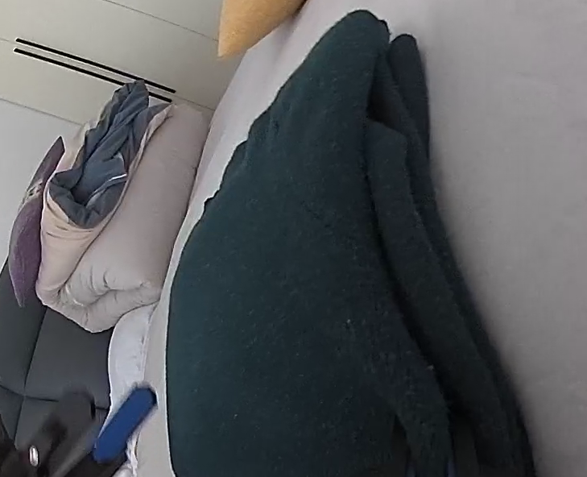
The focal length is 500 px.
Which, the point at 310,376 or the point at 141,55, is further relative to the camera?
the point at 141,55

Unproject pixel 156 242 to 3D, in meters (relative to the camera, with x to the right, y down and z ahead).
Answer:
(-0.378, 0.003, 1.322)

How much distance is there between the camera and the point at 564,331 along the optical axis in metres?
0.091

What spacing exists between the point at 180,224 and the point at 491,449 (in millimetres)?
1334

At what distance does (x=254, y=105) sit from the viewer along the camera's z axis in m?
0.710

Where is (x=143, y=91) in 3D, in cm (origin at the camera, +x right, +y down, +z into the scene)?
(-51.0, -47.5, 152.4)

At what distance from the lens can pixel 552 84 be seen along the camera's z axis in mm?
120

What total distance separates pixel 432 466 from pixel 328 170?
9.3 centimetres

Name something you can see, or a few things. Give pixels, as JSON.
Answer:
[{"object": "dark green garment", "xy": [307, 307]}]

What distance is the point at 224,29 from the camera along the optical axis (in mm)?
625

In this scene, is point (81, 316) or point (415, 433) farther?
point (81, 316)

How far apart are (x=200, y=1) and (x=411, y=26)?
6.741ft

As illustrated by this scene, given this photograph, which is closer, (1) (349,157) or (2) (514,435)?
(2) (514,435)

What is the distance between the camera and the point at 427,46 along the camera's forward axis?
0.212 m

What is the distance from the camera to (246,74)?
0.981 meters

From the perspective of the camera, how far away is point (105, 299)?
1441mm

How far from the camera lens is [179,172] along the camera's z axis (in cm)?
142.3

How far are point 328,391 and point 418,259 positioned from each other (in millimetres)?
43
